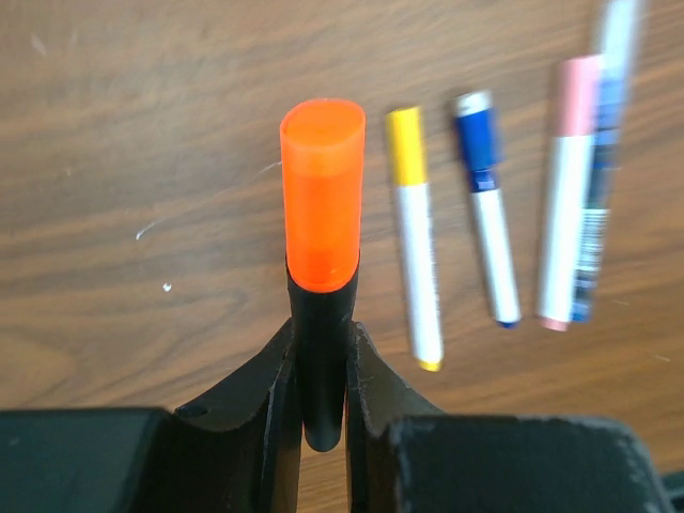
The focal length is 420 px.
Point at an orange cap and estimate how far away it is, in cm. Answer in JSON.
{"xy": [322, 130], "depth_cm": 7.3}
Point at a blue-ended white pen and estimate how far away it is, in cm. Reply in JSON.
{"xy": [473, 111], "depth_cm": 16.3}
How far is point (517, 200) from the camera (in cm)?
18.9
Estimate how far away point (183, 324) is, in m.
0.194
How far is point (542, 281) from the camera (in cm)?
20.2
